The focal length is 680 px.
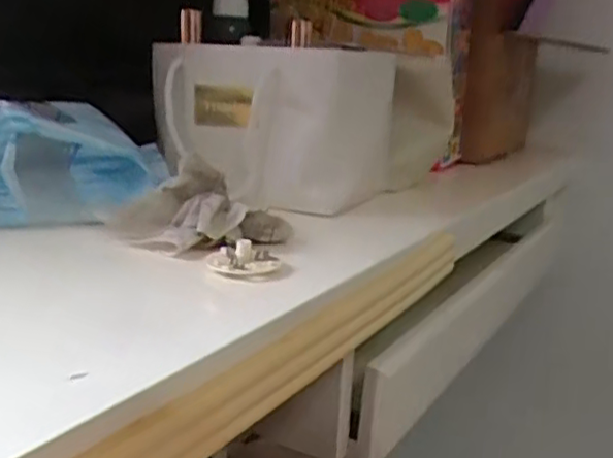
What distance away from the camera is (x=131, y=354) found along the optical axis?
0.391m

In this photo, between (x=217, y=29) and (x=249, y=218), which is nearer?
(x=249, y=218)

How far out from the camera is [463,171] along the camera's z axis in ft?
2.896

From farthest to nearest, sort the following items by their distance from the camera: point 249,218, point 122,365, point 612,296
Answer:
point 612,296 → point 249,218 → point 122,365

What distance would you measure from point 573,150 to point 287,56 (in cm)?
68.9

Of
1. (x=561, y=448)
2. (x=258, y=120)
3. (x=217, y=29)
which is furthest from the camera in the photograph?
(x=561, y=448)

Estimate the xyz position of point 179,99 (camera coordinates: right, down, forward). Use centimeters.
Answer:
(-10.7, -10.9, 57.3)

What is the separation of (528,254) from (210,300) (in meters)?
0.605

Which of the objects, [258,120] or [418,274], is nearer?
[418,274]

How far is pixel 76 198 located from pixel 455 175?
1.673ft

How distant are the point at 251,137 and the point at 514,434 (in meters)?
0.809

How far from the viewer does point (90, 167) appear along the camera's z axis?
1.672ft

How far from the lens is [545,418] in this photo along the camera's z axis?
1099mm

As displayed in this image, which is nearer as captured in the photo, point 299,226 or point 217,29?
point 299,226

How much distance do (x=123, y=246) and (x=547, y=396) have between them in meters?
0.842

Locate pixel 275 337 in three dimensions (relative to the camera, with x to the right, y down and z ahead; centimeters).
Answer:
(-1.6, 5.4, 33.8)

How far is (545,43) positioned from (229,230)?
2.172 feet

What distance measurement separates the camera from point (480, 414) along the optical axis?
1.143 m

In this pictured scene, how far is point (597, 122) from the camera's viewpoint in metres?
1.035

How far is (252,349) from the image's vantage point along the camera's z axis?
0.323m

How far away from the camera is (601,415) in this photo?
1.056 meters

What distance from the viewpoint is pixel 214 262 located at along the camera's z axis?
0.400 metres

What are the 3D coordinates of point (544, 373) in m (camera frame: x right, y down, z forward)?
(0.366, 0.223, 1.059)
